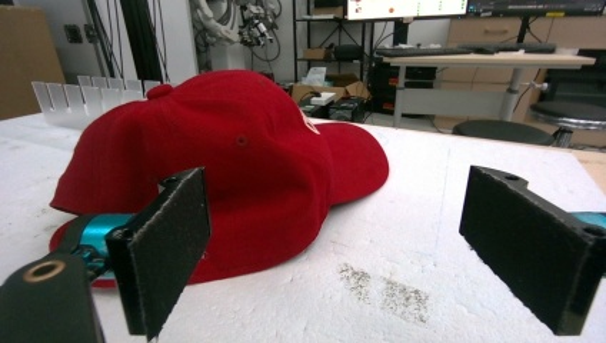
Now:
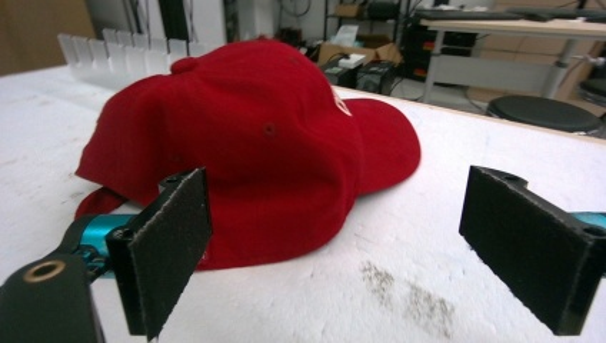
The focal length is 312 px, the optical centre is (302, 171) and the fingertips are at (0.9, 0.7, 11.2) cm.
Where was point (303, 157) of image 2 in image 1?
[275, 165]
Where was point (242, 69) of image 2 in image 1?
[214, 91]
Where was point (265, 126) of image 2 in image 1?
[237, 138]
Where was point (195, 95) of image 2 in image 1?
[170, 114]
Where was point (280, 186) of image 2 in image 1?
[256, 196]
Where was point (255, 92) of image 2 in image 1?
[227, 106]
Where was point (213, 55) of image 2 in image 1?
[187, 82]
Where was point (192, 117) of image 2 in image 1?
[168, 133]
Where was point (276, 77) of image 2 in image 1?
[246, 93]
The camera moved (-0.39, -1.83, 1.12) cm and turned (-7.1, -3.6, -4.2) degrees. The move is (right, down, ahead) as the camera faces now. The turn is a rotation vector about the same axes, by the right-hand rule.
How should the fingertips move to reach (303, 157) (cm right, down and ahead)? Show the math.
In image 1: (275, 165)
Lens distortion: small
Corrected for the turn = (275, 165) rotated by (7.1, 3.6, 4.2) degrees = (296, 125)
Parallax in y = 125 - 157 = -32 px
Pixels from centre = 125 - 171 = -46 px
Depth = (focal length * move down - pixels from centre * move ahead) / parallax = (312 * (-1.83) - (-46) * 1.12) / (-32) = (-570.96 - (-51.52)) / (-32) = -519.44 / (-32) = 16.2 cm
Right of the camera = (x - centre x) * depth / focal length = (303 - 302) * 16.2 / 312 = 0.1 cm
Down from the camera = (y - centre y) * depth / focal length = (157 - 171) * 16.2 / 312 = -0.7 cm
From the fingertips = (right, down, depth) - fingertips = (0.1, -0.7, 16.2) - (0.9, 0.7, 11.2) = (-0.8, -1.4, 5.0) cm
Would the fingertips close on that exact spot? no
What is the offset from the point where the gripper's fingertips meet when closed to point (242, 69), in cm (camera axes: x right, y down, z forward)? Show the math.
In image 1: (214, 91)
Lens distortion: small
Corrected for the turn = (214, 91) rotated by (7.1, 3.6, 4.2) degrees = (239, 44)
Parallax in y = 44 - 69 = -25 px
Pixels from centre = 44 - 171 = -127 px
Depth = (focal length * move down - pixels from centre * move ahead) / parallax = (312 * (-1.83) - (-127) * 1.12) / (-25) = (-570.96 - (-142.24)) / (-25) = -428.72 / (-25) = 17.1 cm
Right of the camera = (x - centre x) * depth / focal length = (242 - 302) * 17.1 / 312 = -3.3 cm
Down from the camera = (y - centre y) * depth / focal length = (69 - 171) * 17.1 / 312 = -5.6 cm
From the fingertips = (right, down, depth) - fingertips = (-3.3, -5.6, 17.1) - (0.9, 0.7, 11.2) = (-4.2, -6.3, 5.9) cm
Would the fingertips close on that exact spot? no
